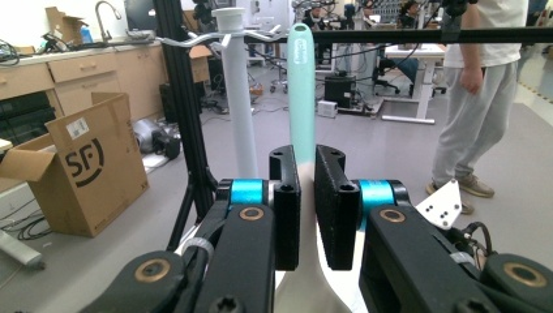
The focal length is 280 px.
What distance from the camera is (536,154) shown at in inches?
85.45

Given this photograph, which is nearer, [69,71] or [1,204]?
[1,204]

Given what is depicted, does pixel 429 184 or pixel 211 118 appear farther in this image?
pixel 211 118

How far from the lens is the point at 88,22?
2.703 m

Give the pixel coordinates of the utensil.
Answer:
(300, 84)

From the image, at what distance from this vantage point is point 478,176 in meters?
1.913

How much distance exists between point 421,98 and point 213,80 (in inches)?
96.53

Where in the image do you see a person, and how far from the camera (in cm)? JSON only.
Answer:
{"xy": [481, 98], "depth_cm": 140.5}

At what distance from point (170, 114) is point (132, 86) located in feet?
1.447

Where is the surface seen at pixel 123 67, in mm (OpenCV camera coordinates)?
(-1462, -853, 2681)

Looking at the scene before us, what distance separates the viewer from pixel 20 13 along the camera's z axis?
224.6cm

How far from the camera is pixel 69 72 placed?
7.345ft

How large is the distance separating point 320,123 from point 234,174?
3.949 ft

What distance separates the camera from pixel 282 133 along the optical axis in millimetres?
2750

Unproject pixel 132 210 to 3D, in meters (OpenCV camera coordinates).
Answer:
(-0.891, 0.334, 1.740)

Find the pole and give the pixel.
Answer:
(238, 98)

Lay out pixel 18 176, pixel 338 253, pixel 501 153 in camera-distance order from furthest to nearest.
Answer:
1. pixel 501 153
2. pixel 18 176
3. pixel 338 253

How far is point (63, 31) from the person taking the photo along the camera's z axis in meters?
2.464

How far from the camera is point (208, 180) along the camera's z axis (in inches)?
57.61

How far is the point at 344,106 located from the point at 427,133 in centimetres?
90.6
